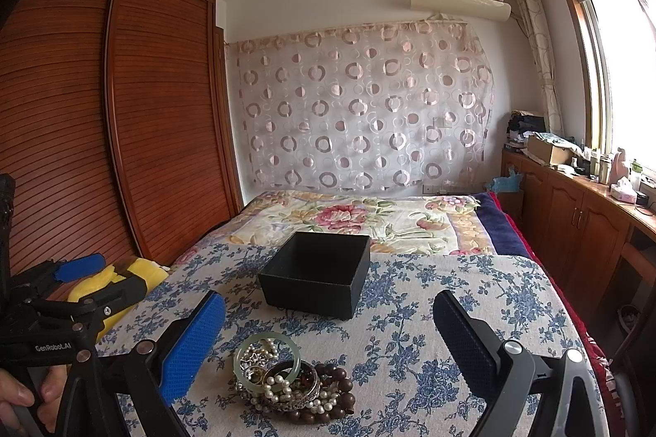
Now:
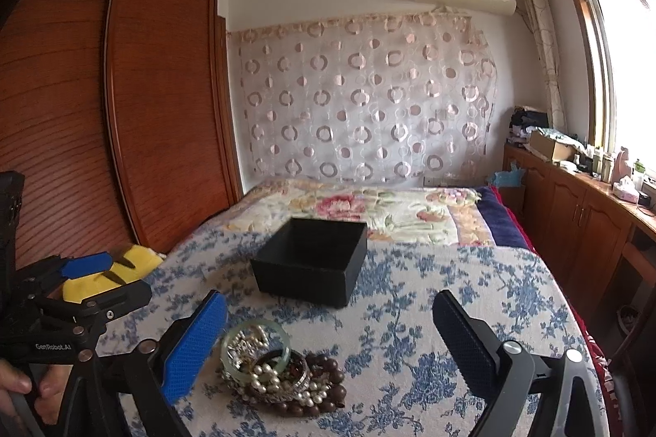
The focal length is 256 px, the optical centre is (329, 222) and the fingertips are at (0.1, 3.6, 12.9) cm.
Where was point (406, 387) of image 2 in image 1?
[411, 393]
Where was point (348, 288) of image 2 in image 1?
[353, 301]
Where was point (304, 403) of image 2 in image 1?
[315, 411]
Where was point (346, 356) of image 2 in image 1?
[353, 365]
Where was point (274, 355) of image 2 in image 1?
[285, 366]
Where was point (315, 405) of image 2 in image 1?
[325, 412]
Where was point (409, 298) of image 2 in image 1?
[412, 308]
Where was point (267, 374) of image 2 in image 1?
[280, 384]
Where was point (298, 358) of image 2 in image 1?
[308, 369]
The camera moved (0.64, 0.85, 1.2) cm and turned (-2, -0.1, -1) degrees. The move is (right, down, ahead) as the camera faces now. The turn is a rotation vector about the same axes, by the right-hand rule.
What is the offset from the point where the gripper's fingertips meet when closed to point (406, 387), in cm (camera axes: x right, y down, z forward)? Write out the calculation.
Match in image 1: (411, 393)
Lens distortion: too large to triangulate
Depth ≈ 19.3 cm
Right of the camera ≈ 7.1 cm
Down from the camera ≈ 15.4 cm
Offset = (right, down, depth) - fingertips = (7.1, 15.4, 19.3) - (0.1, 3.6, 12.9) = (7.0, 11.8, 6.4) cm
Is that point where the fingertips would close? no
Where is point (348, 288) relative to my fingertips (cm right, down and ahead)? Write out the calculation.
Match in image 1: (353, 301)
Lens distortion: small
With the camera's turn undone = (353, 301) rotated by (2, 0.1, 1) degrees = (352, 292)
Disparity in x = 352 - 348 = 4 px, too small to triangulate
Depth ≈ 29.6 cm
Right of the camera ≈ 2.2 cm
Down from the camera ≈ 7.9 cm
Offset = (right, down, depth) - fingertips = (2.2, 7.9, 29.6) - (0.1, 3.6, 12.9) = (2.1, 4.3, 16.7) cm
Is that point where the fingertips would close? no
